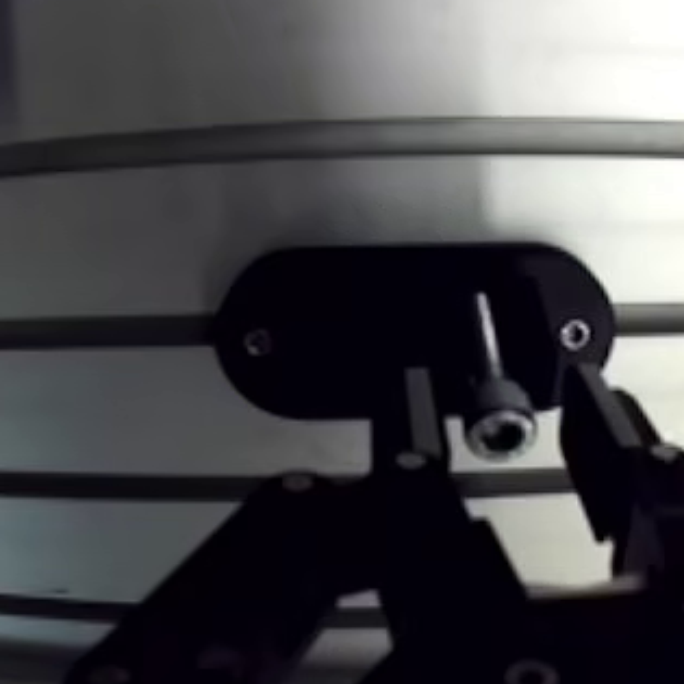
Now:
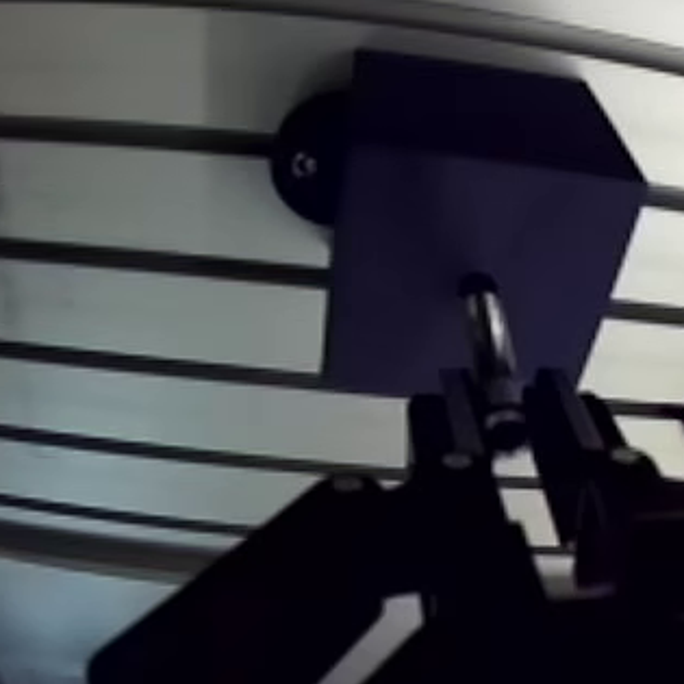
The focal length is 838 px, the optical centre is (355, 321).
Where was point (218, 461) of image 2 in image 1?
out of view
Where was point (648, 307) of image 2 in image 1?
[76, 154]
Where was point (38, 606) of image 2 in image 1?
out of view
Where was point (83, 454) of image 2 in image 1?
out of view
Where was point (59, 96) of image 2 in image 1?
out of view
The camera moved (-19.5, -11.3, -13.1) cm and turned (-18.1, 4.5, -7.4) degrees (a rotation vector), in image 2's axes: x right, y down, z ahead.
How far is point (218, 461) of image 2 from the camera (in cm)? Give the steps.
In image 1: out of view, so can't triangulate
Depth ≈ 36.1 cm
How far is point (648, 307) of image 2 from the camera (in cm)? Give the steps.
In image 1: (76, 154)
Lens distortion: too large to triangulate
Depth ≈ 31.2 cm
